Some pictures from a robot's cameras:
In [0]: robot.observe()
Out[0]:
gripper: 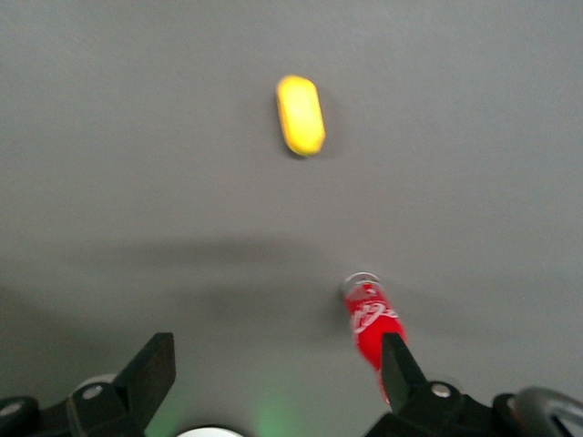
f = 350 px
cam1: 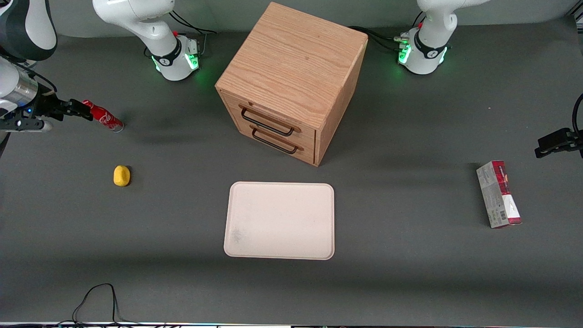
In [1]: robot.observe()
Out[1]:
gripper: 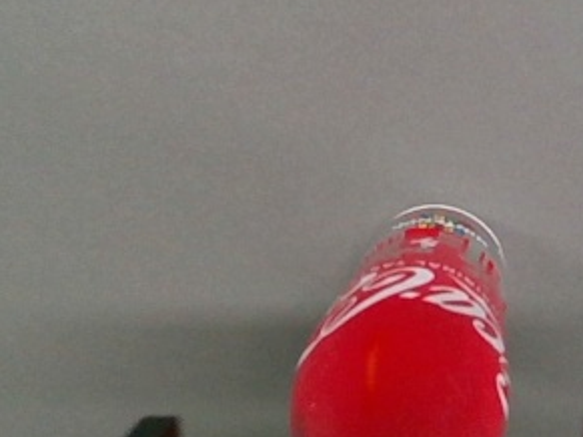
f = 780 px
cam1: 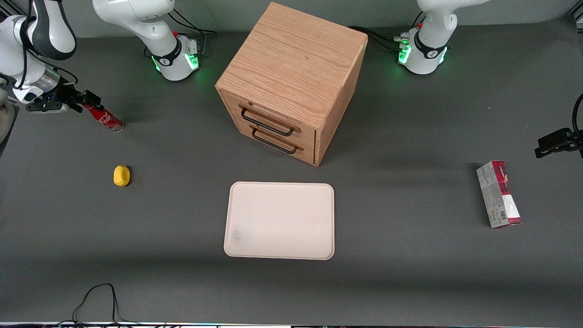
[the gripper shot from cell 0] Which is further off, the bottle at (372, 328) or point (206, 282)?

Point (206, 282).

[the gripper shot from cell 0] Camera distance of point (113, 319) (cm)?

Approximately 47 centimeters.

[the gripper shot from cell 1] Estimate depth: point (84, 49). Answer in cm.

Approximately 30 centimeters.

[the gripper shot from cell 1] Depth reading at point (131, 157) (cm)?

Approximately 31 centimeters.

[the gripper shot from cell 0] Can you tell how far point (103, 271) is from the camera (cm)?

Approximately 45 centimeters.

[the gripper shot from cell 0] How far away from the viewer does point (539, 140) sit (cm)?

Approximately 42 centimeters.

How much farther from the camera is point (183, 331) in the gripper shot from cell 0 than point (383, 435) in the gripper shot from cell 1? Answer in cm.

33 centimeters.

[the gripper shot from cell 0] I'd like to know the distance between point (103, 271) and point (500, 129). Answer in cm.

Approximately 52 centimeters.

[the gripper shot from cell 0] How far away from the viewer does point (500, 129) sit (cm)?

Approximately 42 centimeters.

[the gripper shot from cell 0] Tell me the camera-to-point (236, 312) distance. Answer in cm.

Approximately 47 centimeters.

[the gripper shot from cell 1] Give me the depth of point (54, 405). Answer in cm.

Approximately 33 centimeters.

